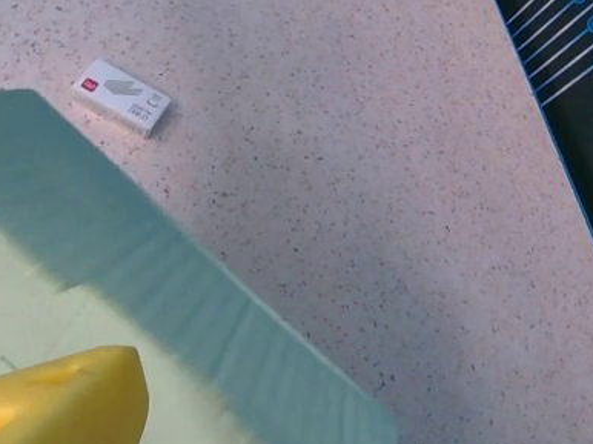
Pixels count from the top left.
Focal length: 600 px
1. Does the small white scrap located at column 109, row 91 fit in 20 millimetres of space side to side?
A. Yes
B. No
B
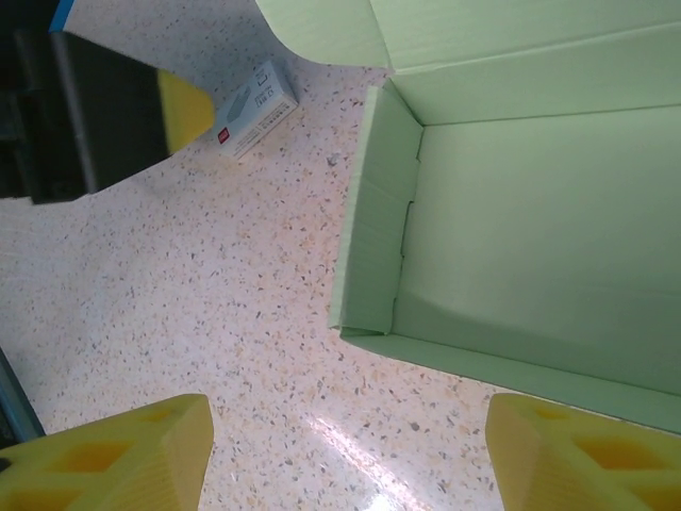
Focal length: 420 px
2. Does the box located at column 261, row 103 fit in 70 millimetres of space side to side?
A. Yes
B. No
A
